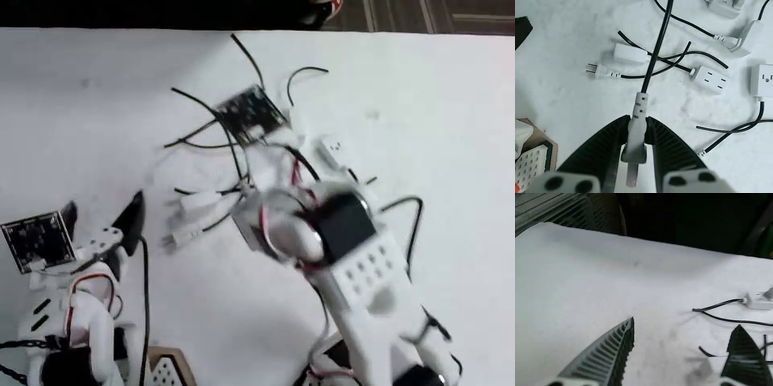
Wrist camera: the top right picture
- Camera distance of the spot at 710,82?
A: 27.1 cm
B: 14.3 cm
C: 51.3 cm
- A
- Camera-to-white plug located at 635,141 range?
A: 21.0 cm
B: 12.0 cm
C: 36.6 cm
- B
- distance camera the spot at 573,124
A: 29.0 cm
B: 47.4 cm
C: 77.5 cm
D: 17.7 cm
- A
